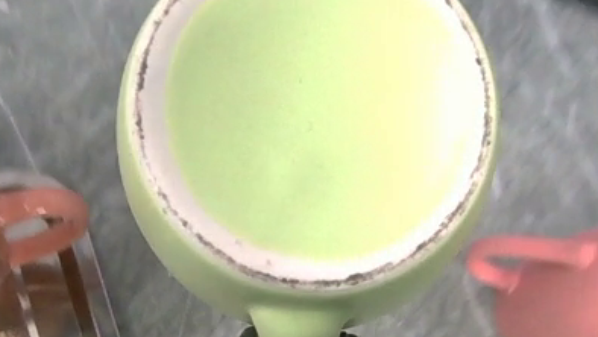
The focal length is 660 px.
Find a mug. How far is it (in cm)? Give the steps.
Location: (308, 88)
Edge pixels: (123, 78), (440, 272)
Size in pixels = sqrt((440 - 123)^2 + (272 - 78)^2) = 372 px
True size ≈ 5.6 cm
Distance = focal length * true size / size in pixels = 660 * 5.6 / 372 = 9.9 cm
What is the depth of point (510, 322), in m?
0.41
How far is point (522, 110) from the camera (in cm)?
47.8
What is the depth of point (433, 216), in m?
0.10
